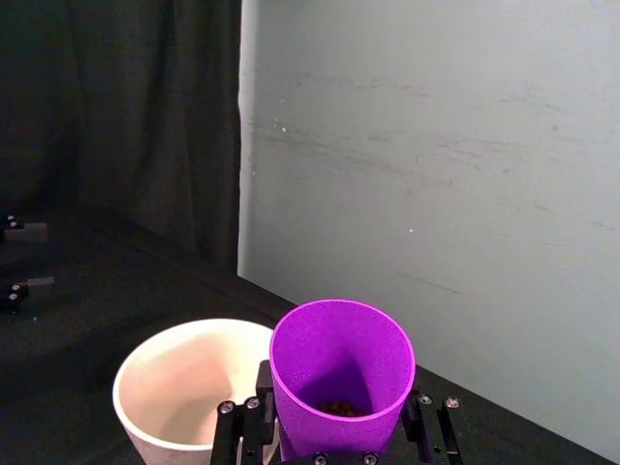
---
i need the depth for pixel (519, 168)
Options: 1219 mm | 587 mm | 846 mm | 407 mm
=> 587 mm
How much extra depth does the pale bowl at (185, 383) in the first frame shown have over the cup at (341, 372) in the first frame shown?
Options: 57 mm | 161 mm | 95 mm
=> 161 mm
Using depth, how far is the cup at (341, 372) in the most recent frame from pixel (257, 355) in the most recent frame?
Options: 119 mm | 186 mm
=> 186 mm
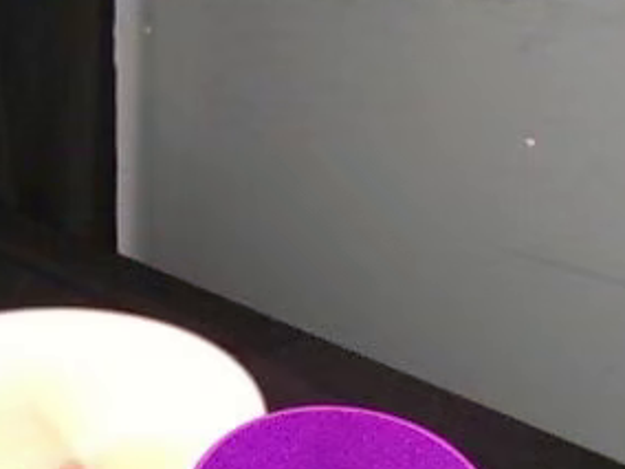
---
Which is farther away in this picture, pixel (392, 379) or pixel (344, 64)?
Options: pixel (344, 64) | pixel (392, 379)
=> pixel (344, 64)
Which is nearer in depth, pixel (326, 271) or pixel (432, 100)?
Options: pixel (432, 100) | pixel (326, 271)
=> pixel (432, 100)
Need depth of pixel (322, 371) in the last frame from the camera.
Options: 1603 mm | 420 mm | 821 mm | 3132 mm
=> 420 mm
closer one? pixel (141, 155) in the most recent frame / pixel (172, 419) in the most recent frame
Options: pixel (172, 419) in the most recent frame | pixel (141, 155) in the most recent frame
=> pixel (172, 419) in the most recent frame
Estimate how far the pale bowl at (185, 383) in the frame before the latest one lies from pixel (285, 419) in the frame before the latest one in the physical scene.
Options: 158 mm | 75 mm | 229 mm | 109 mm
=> 229 mm
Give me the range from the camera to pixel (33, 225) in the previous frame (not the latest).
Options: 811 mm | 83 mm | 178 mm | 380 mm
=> 380 mm
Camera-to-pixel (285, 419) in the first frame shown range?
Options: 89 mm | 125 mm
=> 125 mm
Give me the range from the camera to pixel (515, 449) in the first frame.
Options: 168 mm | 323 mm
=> 323 mm
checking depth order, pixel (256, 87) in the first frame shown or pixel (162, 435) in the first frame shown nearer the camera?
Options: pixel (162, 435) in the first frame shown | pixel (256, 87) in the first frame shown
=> pixel (162, 435) in the first frame shown
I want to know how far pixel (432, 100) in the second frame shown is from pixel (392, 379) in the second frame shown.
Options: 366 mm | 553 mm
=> 366 mm
